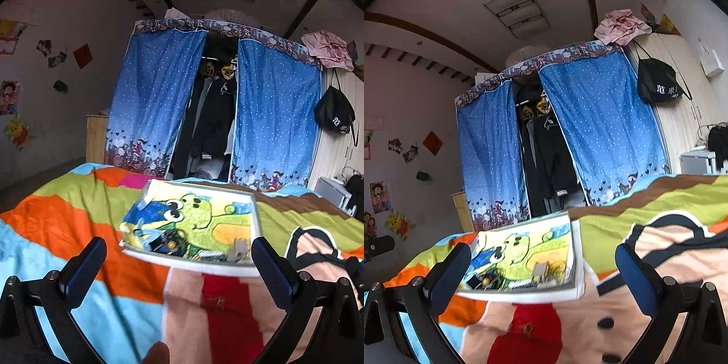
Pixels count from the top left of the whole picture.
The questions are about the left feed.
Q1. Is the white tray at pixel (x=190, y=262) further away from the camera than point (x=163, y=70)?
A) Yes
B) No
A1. B)

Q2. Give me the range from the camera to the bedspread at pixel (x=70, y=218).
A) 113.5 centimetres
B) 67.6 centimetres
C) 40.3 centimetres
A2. C)

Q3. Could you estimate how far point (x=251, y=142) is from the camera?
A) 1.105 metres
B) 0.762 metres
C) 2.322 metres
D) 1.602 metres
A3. A)

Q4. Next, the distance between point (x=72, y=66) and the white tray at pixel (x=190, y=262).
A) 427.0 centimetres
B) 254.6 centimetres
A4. B)

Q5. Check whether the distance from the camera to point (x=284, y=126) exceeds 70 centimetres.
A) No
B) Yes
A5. B)

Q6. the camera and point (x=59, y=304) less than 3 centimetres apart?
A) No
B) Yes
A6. A)

